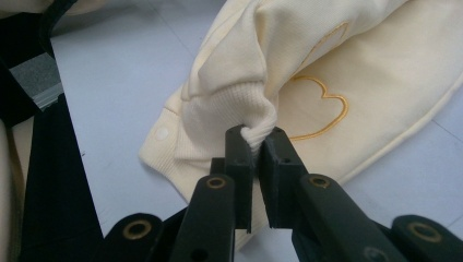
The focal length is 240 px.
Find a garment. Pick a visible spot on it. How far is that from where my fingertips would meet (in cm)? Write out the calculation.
Where the fingertips would meet: pixel (249, 144), depth ~ 11.2 cm
Garment: pixel (347, 128), depth ~ 14.3 cm
Forward = object depth - fingertip depth = 14.3 - 11.2 = 3.1 cm
Right of the fingertips ~ 6.2 cm
Down from the fingertips ~ -0.8 cm
Distance = sqrt(forward**2 + right**2 + down**2) = sqrt(3.1**2 + 6.2**2 + (-0.8)**2) = 7.0 cm
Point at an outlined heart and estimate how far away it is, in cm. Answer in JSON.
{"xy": [327, 95], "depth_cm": 15.2}
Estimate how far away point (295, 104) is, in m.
0.16
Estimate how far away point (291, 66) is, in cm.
12.2
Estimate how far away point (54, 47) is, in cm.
23.8
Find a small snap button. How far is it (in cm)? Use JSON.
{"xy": [161, 134], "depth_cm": 15.6}
